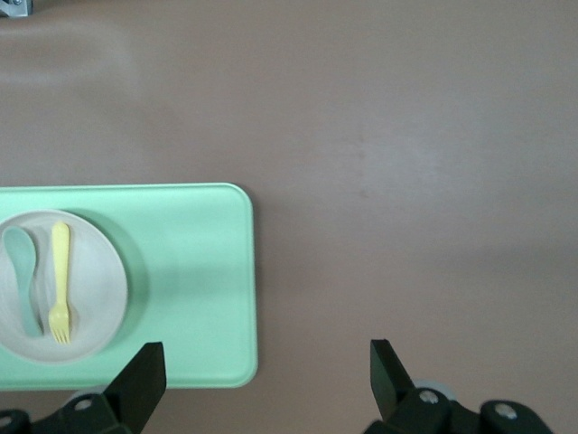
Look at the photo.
Question: The fork closer than 18 cm to the fingertips?
Options: No | Yes
Answer: No

Question: how far is the plate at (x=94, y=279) off the gripper centerline, left or right?
Options: left by 24.1 cm | right by 24.1 cm
Answer: left by 24.1 cm

Question: How much more must the gripper move forward for its fingers to be level with the plate?
Options: 8.9 cm | 15.9 cm | 28.2 cm
Answer: 28.2 cm

